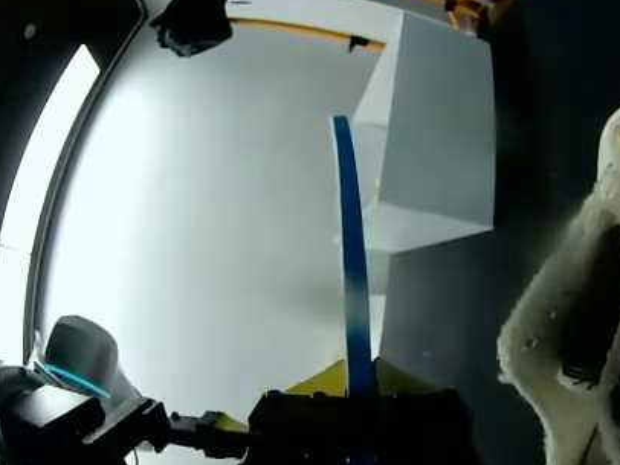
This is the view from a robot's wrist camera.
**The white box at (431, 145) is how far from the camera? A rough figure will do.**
Somewhere near 33 centimetres.

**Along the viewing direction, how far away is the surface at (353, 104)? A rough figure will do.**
Its depth is about 167 centimetres.

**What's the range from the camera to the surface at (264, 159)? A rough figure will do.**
Somewhere near 162 centimetres.

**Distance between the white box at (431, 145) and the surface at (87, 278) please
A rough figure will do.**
I'd say 189 centimetres.

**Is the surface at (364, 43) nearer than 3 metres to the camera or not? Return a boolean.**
true

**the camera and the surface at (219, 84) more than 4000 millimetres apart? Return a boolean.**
false

